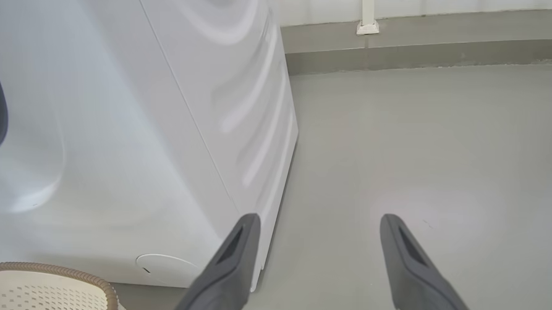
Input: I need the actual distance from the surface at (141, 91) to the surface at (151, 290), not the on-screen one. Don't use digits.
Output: Forty-two centimetres
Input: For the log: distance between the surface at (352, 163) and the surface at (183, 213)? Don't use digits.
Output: Forty-five centimetres
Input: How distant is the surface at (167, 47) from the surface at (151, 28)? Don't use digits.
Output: Two centimetres
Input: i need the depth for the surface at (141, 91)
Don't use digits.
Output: Twenty-six centimetres
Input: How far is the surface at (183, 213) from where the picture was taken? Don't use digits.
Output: Thirty-five centimetres
